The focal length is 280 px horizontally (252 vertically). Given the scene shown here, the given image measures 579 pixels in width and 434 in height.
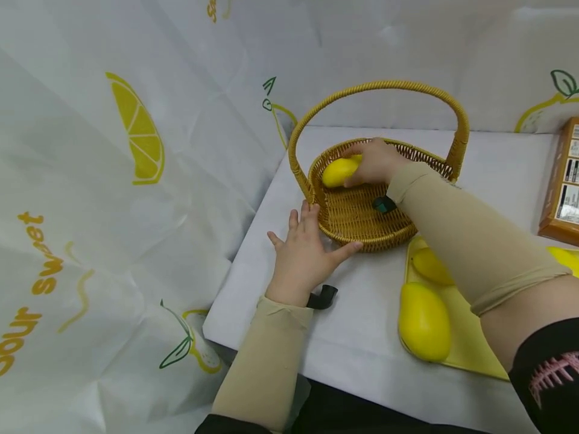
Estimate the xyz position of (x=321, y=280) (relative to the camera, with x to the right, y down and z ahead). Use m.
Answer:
(0.049, 0.107, 0.424)

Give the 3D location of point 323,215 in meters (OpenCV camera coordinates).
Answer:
(0.069, -0.004, 0.576)

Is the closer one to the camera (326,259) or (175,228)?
(175,228)

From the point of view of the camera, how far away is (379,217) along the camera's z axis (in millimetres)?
537

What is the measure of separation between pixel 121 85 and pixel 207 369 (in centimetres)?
48.4

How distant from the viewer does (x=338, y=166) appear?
0.566 m

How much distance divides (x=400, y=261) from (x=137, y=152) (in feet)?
1.423

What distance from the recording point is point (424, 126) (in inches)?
24.51

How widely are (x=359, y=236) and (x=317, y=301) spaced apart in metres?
0.159

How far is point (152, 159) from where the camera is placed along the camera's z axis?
33.2 cm

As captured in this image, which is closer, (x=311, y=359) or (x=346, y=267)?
(x=311, y=359)

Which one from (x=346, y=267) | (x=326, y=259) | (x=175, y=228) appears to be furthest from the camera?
(x=346, y=267)

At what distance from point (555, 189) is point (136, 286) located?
0.663 metres

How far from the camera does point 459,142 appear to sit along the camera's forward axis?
1.321 ft

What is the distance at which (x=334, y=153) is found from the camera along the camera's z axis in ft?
1.901

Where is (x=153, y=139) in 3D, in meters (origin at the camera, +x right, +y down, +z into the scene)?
(-0.160, -0.101, 0.338)

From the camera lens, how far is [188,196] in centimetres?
40.3

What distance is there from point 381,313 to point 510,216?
0.978 feet

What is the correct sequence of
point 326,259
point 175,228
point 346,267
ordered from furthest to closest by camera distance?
point 346,267, point 326,259, point 175,228

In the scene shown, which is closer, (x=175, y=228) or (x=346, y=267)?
(x=175, y=228)

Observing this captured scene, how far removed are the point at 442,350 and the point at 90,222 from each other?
0.455 m

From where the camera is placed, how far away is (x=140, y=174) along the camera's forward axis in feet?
1.048

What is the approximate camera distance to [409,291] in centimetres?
42.2
